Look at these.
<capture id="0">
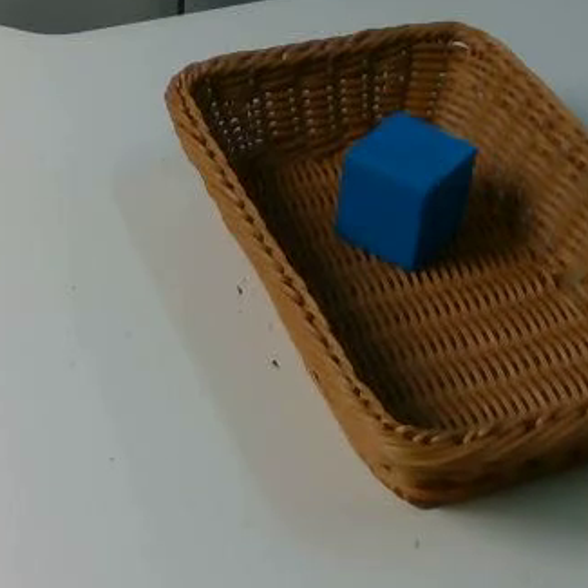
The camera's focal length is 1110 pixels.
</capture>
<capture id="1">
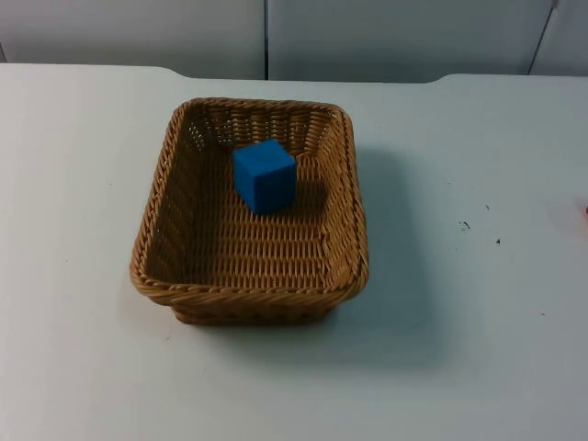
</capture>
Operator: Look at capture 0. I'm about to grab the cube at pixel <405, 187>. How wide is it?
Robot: 7.3 centimeters
